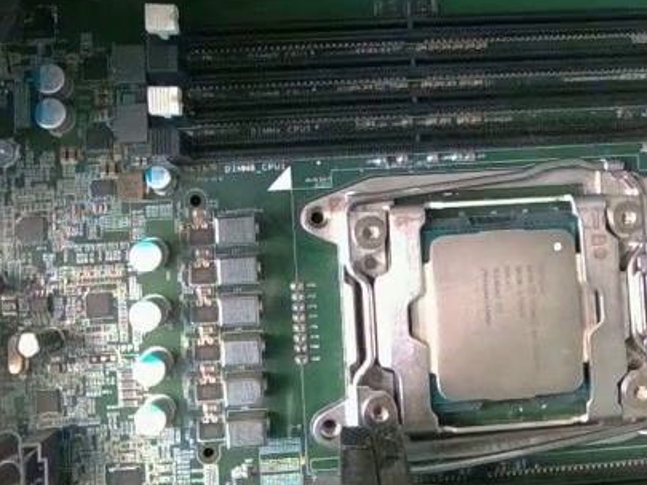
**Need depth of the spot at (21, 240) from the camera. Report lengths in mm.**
~166 millimetres.

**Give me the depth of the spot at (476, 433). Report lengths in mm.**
~169 millimetres.

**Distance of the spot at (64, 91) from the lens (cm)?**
~16.2 centimetres.

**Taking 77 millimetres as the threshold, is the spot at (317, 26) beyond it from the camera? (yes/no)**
Yes.

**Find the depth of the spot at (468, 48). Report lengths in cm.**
~16.9 centimetres.

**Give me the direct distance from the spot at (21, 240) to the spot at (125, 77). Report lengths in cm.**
~5.1 centimetres.

